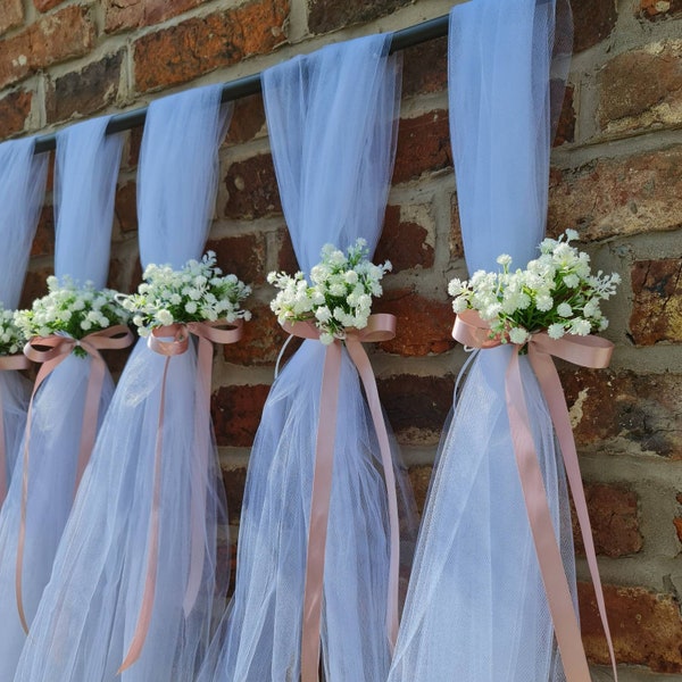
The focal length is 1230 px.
Question: Looking at this picture, how long is the rose gold ribbon near column 196, row 470?
(1) 0.213 m (2) 0.313 m (3) 0.462 m
Answer: (2)

Question: what length is the flower and ribbon bundle near column 169, row 337
(1) 0.122 m (2) 0.371 m (3) 0.212 m
Answer: (2)

Question: how long the white gypsophila bouquet near column 539, row 293 is?
(1) 0.124 m (2) 0.077 m (3) 0.048 m (4) 0.030 m
Answer: (1)

Question: How wide does the metal bar measure? I need it in m.
Answer: 0.015 m

Question: which one closer to camera, the flower and ribbon bundle near column 169, row 337 or the white gypsophila bouquet near column 539, row 293?
(1) the white gypsophila bouquet (2) the flower and ribbon bundle
Answer: (1)

